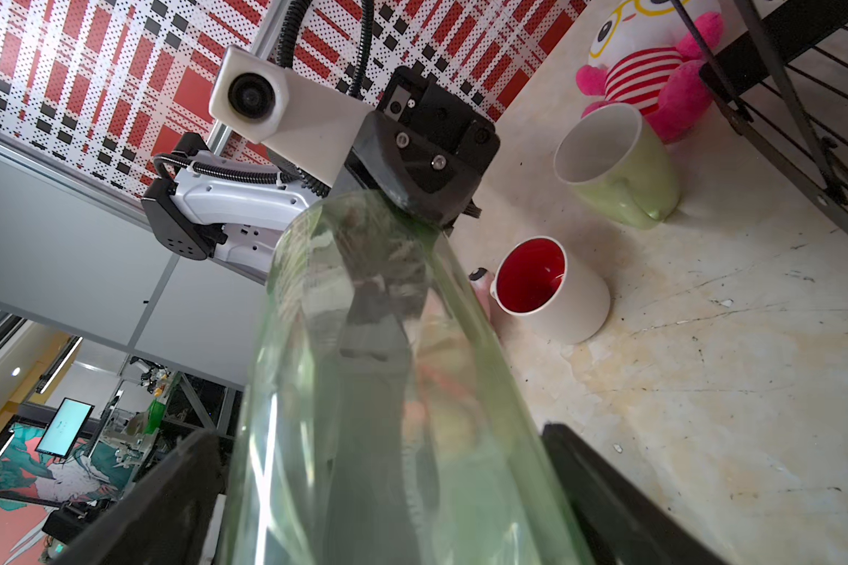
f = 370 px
After a horizontal flip of this photo, the pale green ceramic mug @ 627,198 would be on which side of the gripper: left or right?
A: left
B: right
A
To make more packing room between the gripper and the white mug @ 532,280, which direction should the white mug @ 532,280 be pushed, as seen from the camera, right or left?
A: right
B: left
A
What sign is the pale green ceramic mug @ 627,198's horizontal offset from centre if leftward counts as positive, positive or negative?
A: negative
B: positive
A
